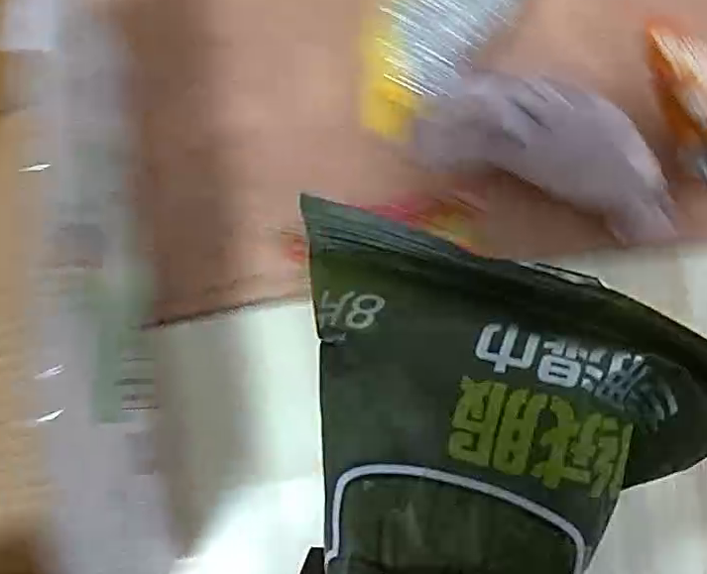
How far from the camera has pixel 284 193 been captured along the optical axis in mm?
245

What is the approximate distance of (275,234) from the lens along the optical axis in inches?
9.53

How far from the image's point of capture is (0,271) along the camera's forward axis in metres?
0.238

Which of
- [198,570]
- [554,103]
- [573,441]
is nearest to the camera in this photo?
[573,441]

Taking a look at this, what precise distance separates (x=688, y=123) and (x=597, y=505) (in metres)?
0.232

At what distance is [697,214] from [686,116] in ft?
0.154

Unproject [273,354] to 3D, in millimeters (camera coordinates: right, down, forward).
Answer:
(-31, 25, 233)

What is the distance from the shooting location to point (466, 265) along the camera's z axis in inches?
3.43

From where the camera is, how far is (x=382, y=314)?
0.294 ft

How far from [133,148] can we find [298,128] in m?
0.073

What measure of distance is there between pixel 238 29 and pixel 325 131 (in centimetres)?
7.0

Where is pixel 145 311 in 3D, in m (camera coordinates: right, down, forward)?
(-0.084, 0.008, 0.235)

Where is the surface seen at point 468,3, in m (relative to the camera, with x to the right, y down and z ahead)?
(0.047, -0.129, 0.249)

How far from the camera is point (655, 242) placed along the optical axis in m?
0.239

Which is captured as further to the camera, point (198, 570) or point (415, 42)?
point (415, 42)

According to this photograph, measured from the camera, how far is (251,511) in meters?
0.222

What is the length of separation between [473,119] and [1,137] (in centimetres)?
21.6

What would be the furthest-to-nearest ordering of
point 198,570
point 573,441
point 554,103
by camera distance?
point 554,103 → point 198,570 → point 573,441

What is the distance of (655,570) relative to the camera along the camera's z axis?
0.211m

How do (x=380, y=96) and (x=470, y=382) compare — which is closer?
(x=470, y=382)

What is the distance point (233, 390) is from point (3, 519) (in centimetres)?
12.1

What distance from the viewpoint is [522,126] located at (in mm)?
244
